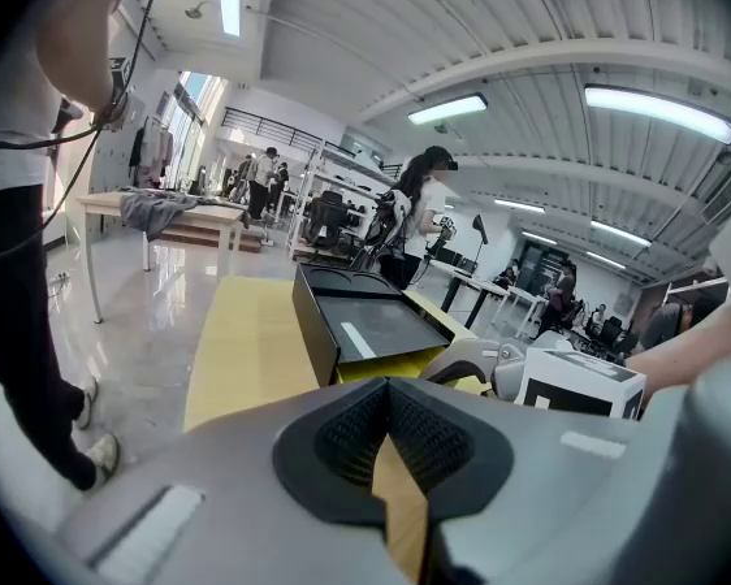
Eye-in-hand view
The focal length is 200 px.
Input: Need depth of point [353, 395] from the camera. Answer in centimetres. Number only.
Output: 8.4
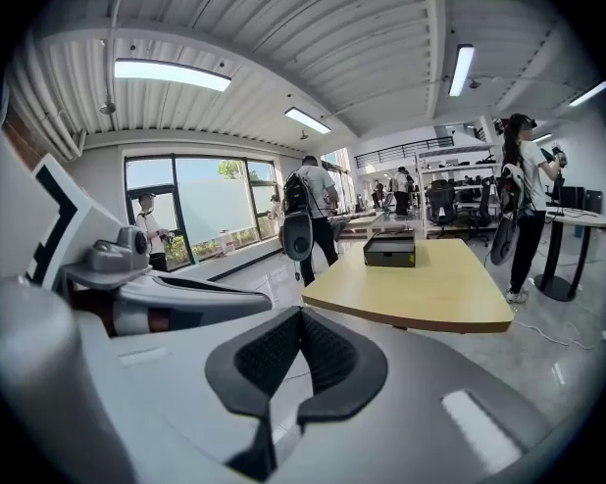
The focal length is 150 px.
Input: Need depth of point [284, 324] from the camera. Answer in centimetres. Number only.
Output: 9.1
